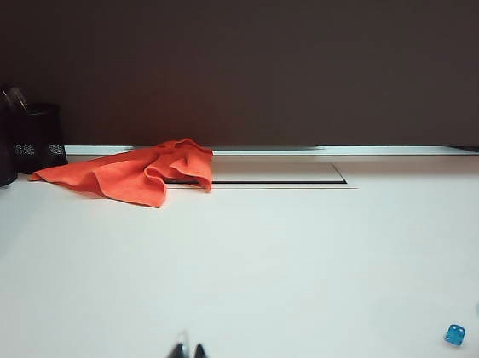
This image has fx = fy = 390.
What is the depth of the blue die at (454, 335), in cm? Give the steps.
Real size: about 1.8 cm
Endpoints: (450, 345), (460, 325)
Size in the image = sqrt((460 - 450)^2 + (345 - 325)^2) = 22 px
Distance = focal length * real size / size in the image = 390 * 1.8 / 22 = 31.9 cm
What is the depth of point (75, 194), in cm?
57.3
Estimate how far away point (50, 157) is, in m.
0.654
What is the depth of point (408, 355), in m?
0.307
